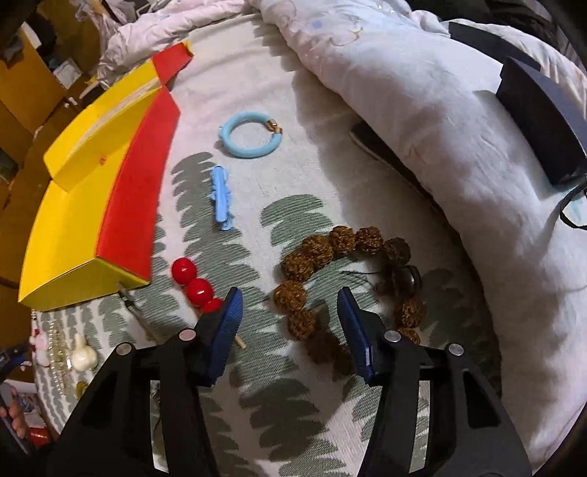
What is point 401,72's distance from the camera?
109 mm

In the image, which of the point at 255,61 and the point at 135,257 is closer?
the point at 135,257

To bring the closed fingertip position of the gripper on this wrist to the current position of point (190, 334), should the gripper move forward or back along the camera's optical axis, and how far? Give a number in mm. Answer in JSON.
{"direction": "back", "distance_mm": 59}

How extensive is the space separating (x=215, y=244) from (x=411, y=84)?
0.576ft

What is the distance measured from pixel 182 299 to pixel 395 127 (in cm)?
19.2

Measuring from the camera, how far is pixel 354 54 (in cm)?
14.2

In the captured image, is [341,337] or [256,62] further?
[256,62]

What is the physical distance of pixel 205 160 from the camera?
8.02 inches

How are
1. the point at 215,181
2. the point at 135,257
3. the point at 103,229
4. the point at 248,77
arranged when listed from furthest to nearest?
the point at 248,77 > the point at 215,181 > the point at 135,257 > the point at 103,229

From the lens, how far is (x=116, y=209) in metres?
0.127

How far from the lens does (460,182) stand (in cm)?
8.8

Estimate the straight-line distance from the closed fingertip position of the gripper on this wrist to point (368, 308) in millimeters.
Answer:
50

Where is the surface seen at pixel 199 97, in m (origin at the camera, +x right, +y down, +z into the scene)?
(-0.130, -0.199, 0.265)

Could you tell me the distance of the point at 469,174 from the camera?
82 millimetres

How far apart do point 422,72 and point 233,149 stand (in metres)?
0.170

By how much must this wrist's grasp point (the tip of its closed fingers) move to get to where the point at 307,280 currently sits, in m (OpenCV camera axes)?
(0.010, -0.008, 0.014)

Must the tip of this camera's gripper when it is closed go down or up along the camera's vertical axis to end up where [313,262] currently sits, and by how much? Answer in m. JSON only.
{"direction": "up", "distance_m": 0.020}

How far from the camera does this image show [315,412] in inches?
4.27

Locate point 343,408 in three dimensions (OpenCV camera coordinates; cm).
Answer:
(3.3, 10.6, 10.7)

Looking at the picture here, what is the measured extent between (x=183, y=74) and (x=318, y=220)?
14.81 inches

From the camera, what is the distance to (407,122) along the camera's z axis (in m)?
0.114

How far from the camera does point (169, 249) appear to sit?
0.166 m

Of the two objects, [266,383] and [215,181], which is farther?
[215,181]

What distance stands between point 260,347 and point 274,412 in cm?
4.7

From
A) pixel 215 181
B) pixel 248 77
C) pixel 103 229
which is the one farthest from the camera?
pixel 248 77

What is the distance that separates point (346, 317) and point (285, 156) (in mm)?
150

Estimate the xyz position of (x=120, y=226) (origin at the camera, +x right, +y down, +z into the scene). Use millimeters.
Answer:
(-121, -6, 130)
